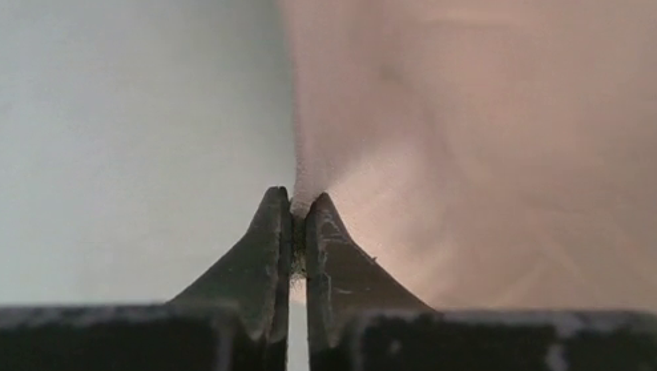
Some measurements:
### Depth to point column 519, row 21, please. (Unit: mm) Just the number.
334

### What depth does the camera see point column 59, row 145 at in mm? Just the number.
256

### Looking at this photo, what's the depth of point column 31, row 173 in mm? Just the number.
255

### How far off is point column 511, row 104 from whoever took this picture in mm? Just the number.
359

